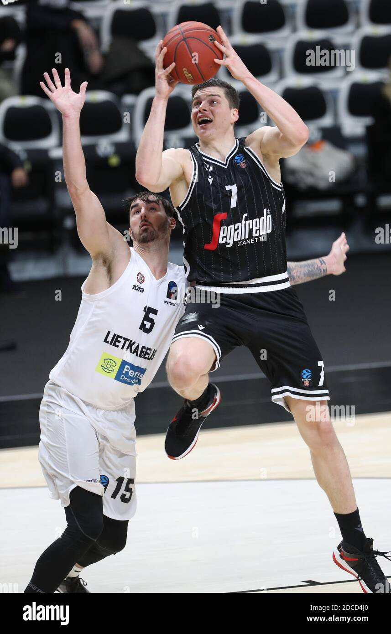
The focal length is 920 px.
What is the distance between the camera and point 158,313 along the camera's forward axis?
373cm

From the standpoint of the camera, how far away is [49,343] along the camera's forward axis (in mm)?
8664

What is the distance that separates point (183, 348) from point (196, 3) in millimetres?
9522

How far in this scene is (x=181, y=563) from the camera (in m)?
4.05

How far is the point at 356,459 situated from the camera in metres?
5.69

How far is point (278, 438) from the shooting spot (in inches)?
244

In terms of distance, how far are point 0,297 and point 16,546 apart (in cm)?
684

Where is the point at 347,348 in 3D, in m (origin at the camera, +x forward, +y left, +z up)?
(8.35, -1.38, -0.28)

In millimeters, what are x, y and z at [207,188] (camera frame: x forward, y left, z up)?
(3844, -49, 536)

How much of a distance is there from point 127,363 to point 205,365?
0.32 meters

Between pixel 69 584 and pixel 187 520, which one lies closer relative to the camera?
pixel 69 584

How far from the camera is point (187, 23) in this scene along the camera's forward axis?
150 inches

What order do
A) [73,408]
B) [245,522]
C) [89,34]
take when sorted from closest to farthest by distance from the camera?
[73,408] < [245,522] < [89,34]

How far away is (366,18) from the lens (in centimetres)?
1349

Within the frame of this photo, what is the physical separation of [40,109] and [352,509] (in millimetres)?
8635

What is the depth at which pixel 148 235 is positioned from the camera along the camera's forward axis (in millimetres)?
3793

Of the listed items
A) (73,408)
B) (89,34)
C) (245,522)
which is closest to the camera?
(73,408)

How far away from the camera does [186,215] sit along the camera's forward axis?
386cm

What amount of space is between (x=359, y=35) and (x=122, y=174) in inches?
174

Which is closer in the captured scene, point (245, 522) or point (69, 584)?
point (69, 584)

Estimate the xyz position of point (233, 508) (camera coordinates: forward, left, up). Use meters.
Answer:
(4.86, -0.20, -1.01)

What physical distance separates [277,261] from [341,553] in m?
1.23

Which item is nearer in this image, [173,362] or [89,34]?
[173,362]
